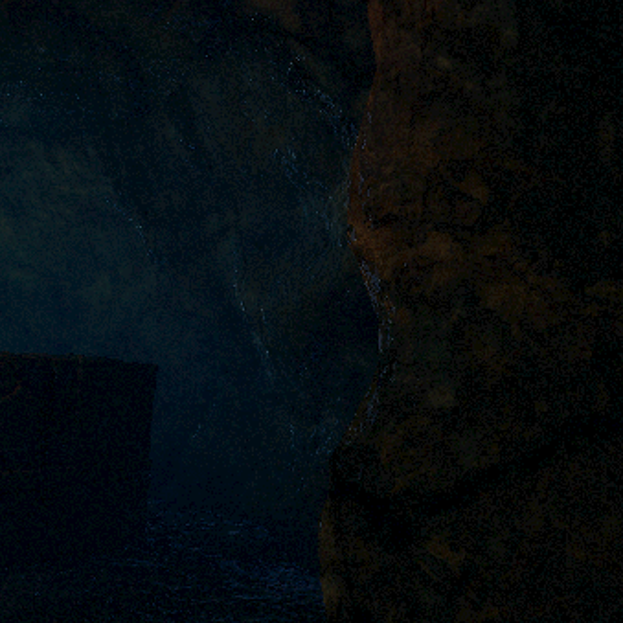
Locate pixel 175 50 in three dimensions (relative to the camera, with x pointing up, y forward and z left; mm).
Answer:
(2943, 6381, 1530)

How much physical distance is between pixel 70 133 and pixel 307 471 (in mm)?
5988

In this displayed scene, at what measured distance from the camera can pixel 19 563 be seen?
15.5 ft

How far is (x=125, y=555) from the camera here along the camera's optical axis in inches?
203

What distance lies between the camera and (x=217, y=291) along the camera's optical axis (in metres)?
8.88

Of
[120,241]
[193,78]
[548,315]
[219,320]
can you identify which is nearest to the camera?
[548,315]

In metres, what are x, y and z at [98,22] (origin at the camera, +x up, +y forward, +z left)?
(3.00, 5.85, 2.21)

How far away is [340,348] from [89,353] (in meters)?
5.09

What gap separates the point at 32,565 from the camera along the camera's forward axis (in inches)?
186

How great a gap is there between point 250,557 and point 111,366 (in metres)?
2.22

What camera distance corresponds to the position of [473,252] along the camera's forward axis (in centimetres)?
217

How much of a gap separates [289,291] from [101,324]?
4864mm

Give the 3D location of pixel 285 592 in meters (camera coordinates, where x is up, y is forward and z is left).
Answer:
(-2.18, 4.76, 0.21)

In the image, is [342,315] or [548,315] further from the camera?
[342,315]

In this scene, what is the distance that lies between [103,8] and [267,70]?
1.72 meters

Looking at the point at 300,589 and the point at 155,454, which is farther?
the point at 155,454

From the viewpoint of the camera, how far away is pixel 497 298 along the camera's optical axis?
2.09 metres

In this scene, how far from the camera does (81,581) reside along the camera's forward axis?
4.51 metres

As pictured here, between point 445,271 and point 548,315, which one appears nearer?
point 548,315

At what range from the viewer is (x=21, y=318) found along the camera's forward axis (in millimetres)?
10180

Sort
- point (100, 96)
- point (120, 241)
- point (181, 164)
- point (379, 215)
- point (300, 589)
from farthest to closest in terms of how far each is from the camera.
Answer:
point (120, 241) → point (181, 164) → point (100, 96) → point (300, 589) → point (379, 215)

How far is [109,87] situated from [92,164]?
1.64 m

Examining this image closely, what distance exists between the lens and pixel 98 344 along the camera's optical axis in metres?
9.63
